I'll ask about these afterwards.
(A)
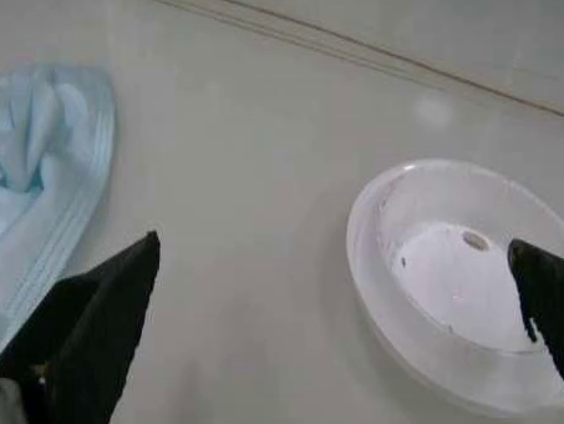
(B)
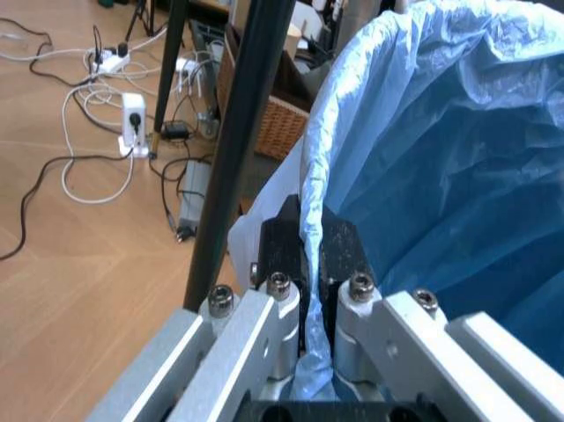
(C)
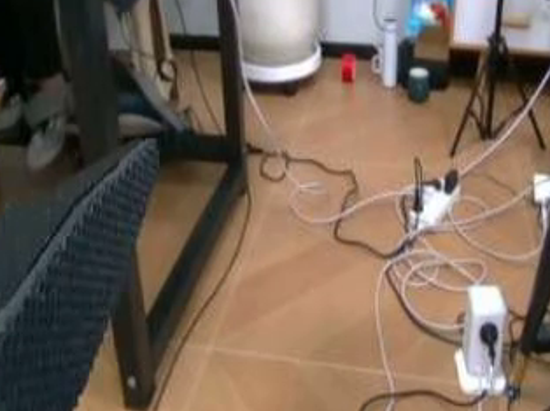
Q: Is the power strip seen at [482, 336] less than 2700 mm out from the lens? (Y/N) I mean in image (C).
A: Y
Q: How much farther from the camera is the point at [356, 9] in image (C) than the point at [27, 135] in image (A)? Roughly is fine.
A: 2383 mm
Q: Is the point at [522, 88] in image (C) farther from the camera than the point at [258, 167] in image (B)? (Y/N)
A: Y
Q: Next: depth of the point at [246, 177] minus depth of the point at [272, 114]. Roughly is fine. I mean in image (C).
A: -416 mm
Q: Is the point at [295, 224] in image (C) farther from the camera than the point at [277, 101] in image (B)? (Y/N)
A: Y
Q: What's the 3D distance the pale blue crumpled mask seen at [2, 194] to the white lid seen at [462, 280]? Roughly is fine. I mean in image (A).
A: 174 mm
